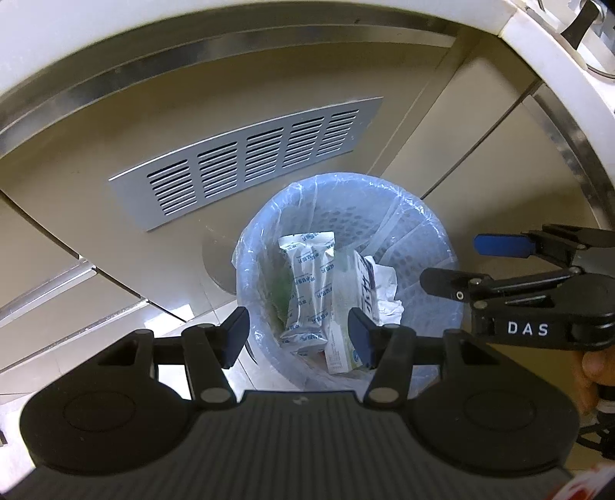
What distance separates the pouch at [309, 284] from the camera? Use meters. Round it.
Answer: 0.31 meters
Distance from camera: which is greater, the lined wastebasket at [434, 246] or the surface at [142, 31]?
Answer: the lined wastebasket at [434, 246]
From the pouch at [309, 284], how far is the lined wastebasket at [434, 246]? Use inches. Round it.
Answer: 6 inches
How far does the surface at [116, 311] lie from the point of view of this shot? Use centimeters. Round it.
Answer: 33 centimeters
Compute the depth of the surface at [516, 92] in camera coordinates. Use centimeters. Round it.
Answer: 18 centimeters
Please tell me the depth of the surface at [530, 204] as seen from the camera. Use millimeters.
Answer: 224 millimeters
